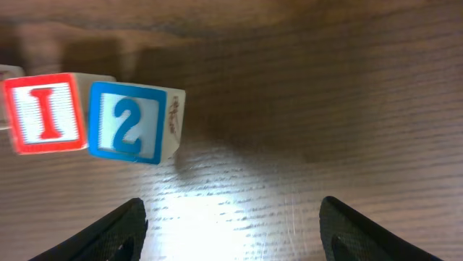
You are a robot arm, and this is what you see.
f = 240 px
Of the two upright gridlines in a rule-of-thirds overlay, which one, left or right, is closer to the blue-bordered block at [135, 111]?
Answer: Left
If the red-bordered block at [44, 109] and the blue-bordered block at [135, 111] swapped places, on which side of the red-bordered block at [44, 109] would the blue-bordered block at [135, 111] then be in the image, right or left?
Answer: Left
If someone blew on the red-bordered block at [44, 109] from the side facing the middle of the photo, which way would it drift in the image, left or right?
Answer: Left
